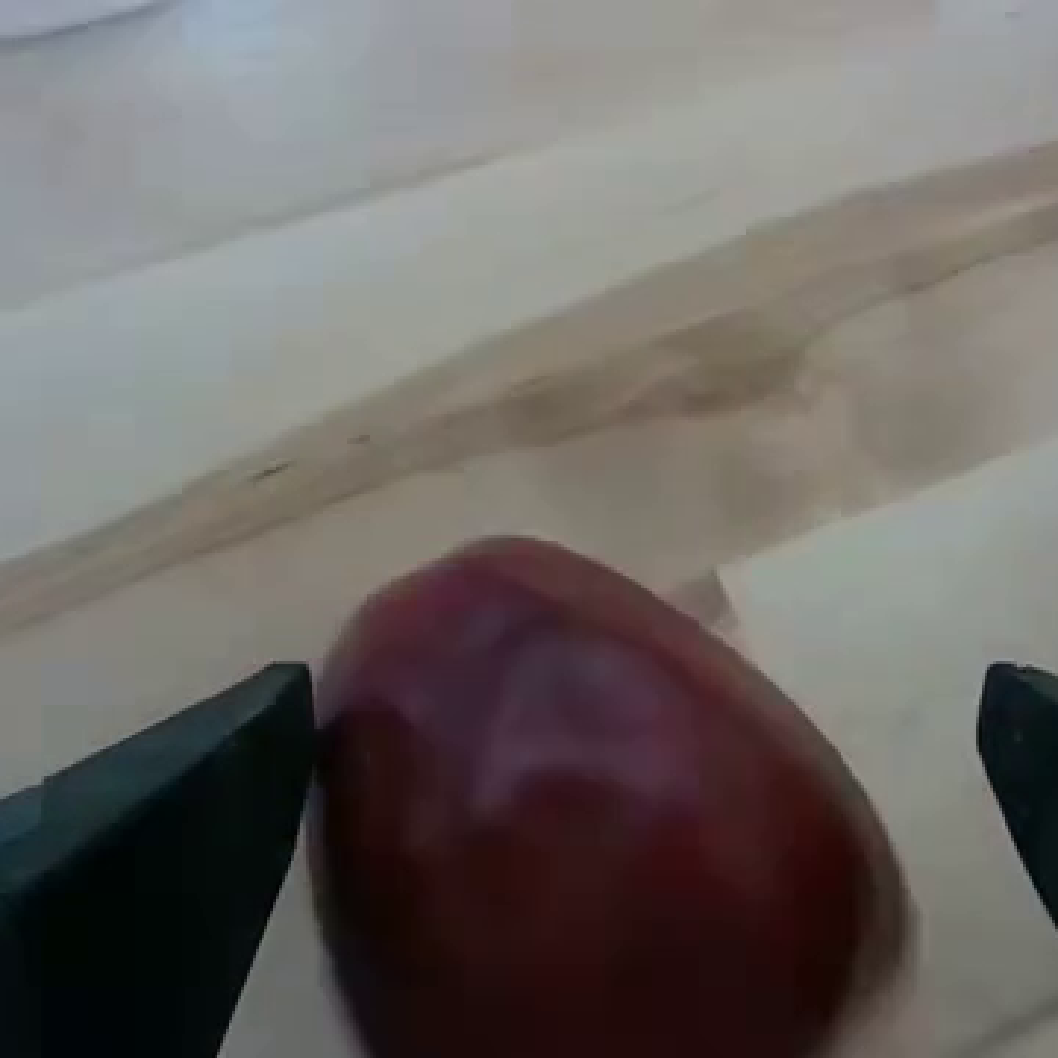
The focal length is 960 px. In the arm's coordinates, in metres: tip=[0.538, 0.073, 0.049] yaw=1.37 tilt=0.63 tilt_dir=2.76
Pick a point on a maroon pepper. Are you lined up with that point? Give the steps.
Maroon pepper: at (589, 809)
Where the gripper would land if lowered vertically: (653, 705)
Offset right in the picture ≈ -0.008 m
Offset up in the picture ≈ -0.012 m
Picture right, in the arm's axes = (cos(yaw), sin(yaw)) = (cos(1.37), sin(1.37)) = (0.199, 0.980)
Picture up, in the arm's axes = (-sin(yaw), cos(yaw)) = (-0.980, 0.199)
Move = offset right * picture right + offset up * picture up = -0.008 * (0.199, 0.980) + (-0.012) * (-0.980, 0.199) = (0.010, -0.010) m
Goal = tip + move = (0.538, 0.073) + (0.010, -0.010) = (0.548, 0.063) m
Distance to move = sqrt(0.010^2 + (-0.010)^2) = 0.014 m
Lined up (within 0.02 m)? 0.014 < 0.02, so yes
